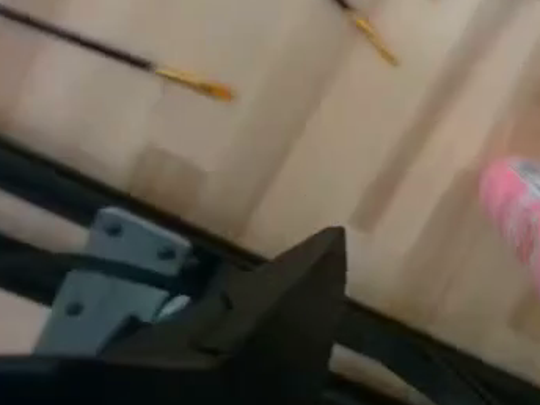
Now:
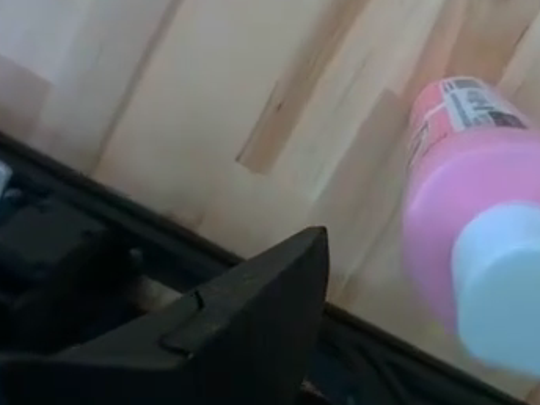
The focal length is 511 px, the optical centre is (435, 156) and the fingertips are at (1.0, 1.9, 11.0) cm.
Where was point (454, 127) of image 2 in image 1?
out of view
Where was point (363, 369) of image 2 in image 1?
[445, 370]
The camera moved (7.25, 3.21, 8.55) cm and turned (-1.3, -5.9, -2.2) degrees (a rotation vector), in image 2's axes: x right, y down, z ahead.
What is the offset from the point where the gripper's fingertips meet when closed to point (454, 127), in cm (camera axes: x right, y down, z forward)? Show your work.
Same point in image 1: out of view, so can't triangulate
Depth ≈ 13.2 cm
Right of the camera = (x − centre x) × depth ÷ focal length = (454 − 435) × 13.2 ÷ 511 = 0.5 cm
Down from the camera = (y − centre y) × depth ÷ focal length = (127 − 156) × 13.2 ÷ 511 = -0.7 cm
From the fingertips = (right, down, depth) − fingertips = (0.5, -0.7, 13.2) − (1.0, 1.9, 11.0) = (-0.5, -2.6, 2.2) cm
Between the fingers? no
